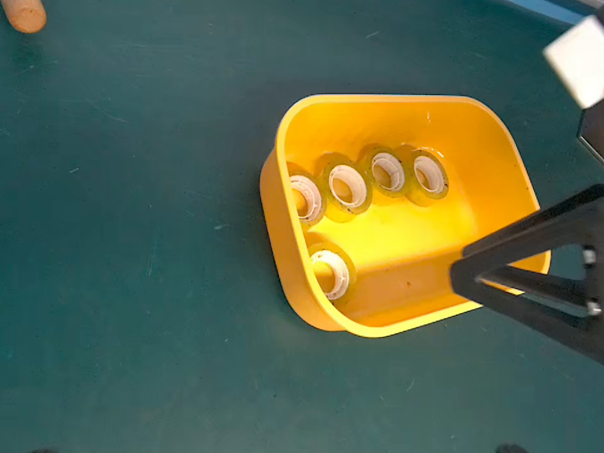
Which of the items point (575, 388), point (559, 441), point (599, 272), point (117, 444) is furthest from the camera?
point (575, 388)

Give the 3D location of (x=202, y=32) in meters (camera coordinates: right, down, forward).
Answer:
(-0.084, -0.151, 0.350)

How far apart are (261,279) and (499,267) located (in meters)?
0.163

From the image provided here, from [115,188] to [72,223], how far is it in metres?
0.034

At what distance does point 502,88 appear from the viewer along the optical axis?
51.8cm

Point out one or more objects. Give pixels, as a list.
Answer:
- storage box (391, 100)

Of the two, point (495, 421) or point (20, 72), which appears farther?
point (495, 421)

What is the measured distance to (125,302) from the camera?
0.273 meters

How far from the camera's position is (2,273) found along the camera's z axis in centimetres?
24.7

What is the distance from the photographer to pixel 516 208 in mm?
394

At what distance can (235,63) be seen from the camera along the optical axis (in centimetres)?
35.7

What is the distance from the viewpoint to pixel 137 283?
279mm

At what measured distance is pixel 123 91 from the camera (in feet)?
1.003

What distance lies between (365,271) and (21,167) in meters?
0.256

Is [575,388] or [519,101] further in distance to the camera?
[519,101]

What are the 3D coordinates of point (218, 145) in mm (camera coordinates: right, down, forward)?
(-65, -59, 330)

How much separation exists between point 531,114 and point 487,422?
0.340 meters

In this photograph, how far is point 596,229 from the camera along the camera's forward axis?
18.6cm
